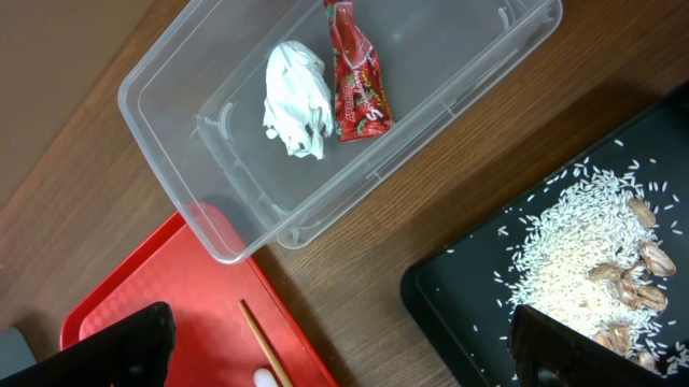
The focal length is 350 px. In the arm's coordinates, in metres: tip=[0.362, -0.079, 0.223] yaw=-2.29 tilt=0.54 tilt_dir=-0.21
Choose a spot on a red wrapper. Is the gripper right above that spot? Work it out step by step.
Red wrapper: pixel (362, 108)
Spot straight below the gripper: (413, 239)
Error right in the picture ≈ -0.041 m
Error up in the picture ≈ 0.115 m
Picture right, in the arm's axes = (cos(yaw), sin(yaw)) = (cos(-2.29), sin(-2.29)) = (-0.659, -0.752)
Picture up, in the arm's axes = (-sin(yaw), cos(yaw)) = (0.752, -0.659)
Move = error right × picture right + error up × picture up = -0.041 × (-0.659, -0.752) + 0.115 × (0.752, -0.659) = (0.113, -0.045) m
Target = tip + move = (0.362, -0.079) + (0.113, -0.045) = (0.475, -0.124) m
Distance to move = √(0.113² + (-0.045)²) = 0.122 m
Lined up (within 0.02 m)? 0.122 ≥ 0.02, so no
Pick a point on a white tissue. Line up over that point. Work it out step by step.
White tissue: pixel (297, 98)
Spot straight below the gripper: (413, 239)
Error right in the picture ≈ -0.101 m
Error up in the picture ≈ 0.127 m
Picture right, in the arm's axes = (cos(yaw), sin(yaw)) = (cos(-2.29), sin(-2.29)) = (-0.659, -0.752)
Picture up, in the arm's axes = (-sin(yaw), cos(yaw)) = (0.752, -0.659)
Move = error right × picture right + error up × picture up = -0.101 × (-0.659, -0.752) + 0.127 × (0.752, -0.659) = (0.162, -0.008) m
Target = tip + move = (0.362, -0.079) + (0.162, -0.008) = (0.524, -0.087) m
Distance to move = √(0.162² + (-0.008)²) = 0.162 m
Lined up before the move (within 0.02 m)? 0.162 ≥ 0.02, so no
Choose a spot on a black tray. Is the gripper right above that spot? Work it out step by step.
Black tray: pixel (450, 289)
Spot straight below the gripper: (413, 239)
Error right in the picture ≈ 0.031 m
Error up in the picture ≈ -0.043 m
Picture right, in the arm's axes = (cos(yaw), sin(yaw)) = (cos(-2.29), sin(-2.29)) = (-0.659, -0.752)
Picture up, in the arm's axes = (-sin(yaw), cos(yaw)) = (0.752, -0.659)
Move = error right × picture right + error up × picture up = 0.031 × (-0.659, -0.752) + (-0.043) × (0.752, -0.659) = (-0.053, 0.005) m
Target = tip + move = (0.362, -0.079) + (-0.053, 0.005) = (0.309, -0.074) m
Distance to move = √((-0.053)² + 0.005²) = 0.053 m
Lined up (within 0.02 m)? 0.053 ≥ 0.02, so no
